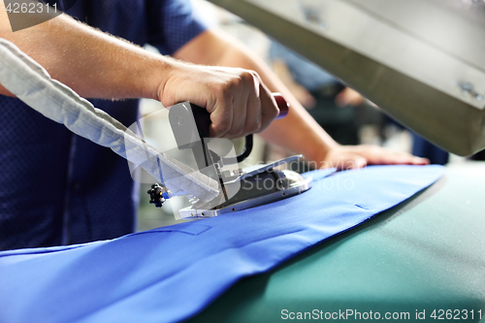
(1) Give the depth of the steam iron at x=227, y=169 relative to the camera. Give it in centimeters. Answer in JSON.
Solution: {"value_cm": 54.3}
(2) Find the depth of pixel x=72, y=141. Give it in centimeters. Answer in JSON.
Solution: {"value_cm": 67.8}
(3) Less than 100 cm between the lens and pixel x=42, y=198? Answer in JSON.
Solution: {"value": true}
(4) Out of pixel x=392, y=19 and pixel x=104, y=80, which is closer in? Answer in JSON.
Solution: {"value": "pixel x=392, y=19"}
